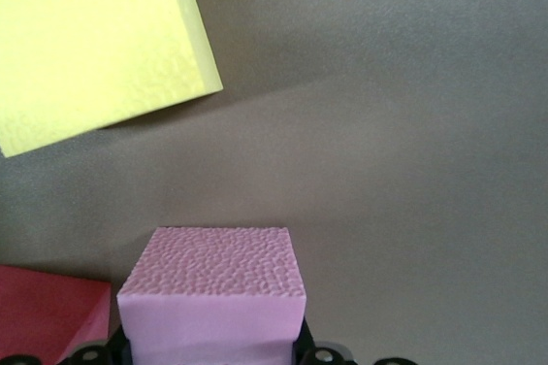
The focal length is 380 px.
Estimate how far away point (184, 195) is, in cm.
17.0
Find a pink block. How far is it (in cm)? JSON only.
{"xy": [212, 299], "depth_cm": 12.1}
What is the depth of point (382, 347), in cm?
19.0
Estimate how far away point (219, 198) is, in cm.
17.0
